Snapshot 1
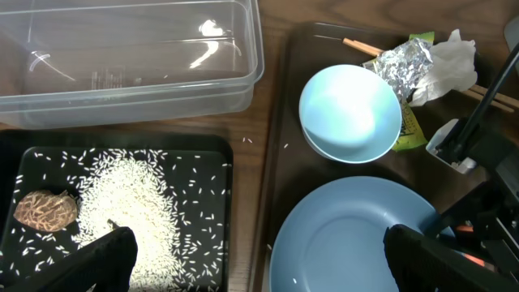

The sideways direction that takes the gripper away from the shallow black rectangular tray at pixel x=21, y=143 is right.
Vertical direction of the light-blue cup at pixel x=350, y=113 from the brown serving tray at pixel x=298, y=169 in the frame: up
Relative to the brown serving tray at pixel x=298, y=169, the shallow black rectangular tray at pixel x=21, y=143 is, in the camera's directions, 33.2 centimetres to the left, 3.3 centimetres up and 1.8 centimetres back.
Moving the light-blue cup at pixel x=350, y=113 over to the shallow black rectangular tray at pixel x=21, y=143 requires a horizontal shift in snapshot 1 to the left.
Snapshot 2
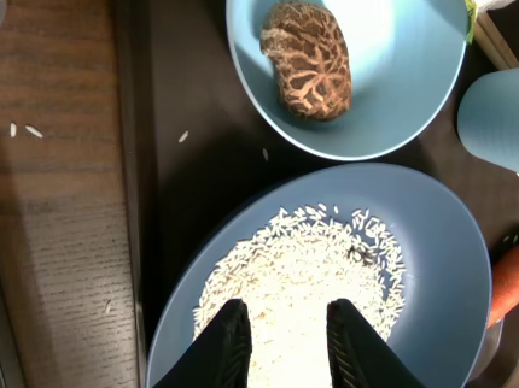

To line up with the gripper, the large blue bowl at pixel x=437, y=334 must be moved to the left in this image.
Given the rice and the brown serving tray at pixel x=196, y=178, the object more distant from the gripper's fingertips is the rice.
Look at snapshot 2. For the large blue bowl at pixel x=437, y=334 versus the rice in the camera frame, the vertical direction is down.
